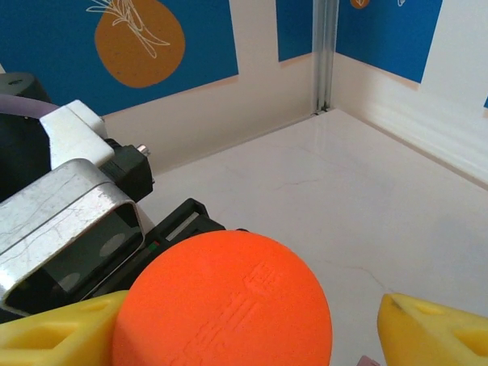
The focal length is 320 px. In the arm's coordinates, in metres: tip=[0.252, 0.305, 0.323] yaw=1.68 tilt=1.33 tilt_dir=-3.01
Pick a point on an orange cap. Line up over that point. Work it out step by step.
Orange cap: pixel (227, 311)
Spot straight below the gripper: (261, 307)
Gap right in the image ≈ -0.006 m
Gap up in the image ≈ -0.012 m
Image right, in the arm's axes = (cos(yaw), sin(yaw)) = (cos(1.68), sin(1.68)) = (-0.109, 0.994)
Image up, in the arm's axes = (-sin(yaw), cos(yaw)) = (-0.994, -0.109)
Move = gap right * image right + gap up * image up = -0.006 * (-0.109, 0.994) + (-0.012) * (-0.994, -0.109) = (0.013, -0.005) m
New position = tip + move = (0.252, 0.305) + (0.013, -0.005) = (0.265, 0.300) m
Length of the move = sqrt(0.013^2 + (-0.005)^2) = 0.014 m
Lined up to begin with (within 0.02 m)? 0.014 < 0.02, so yes
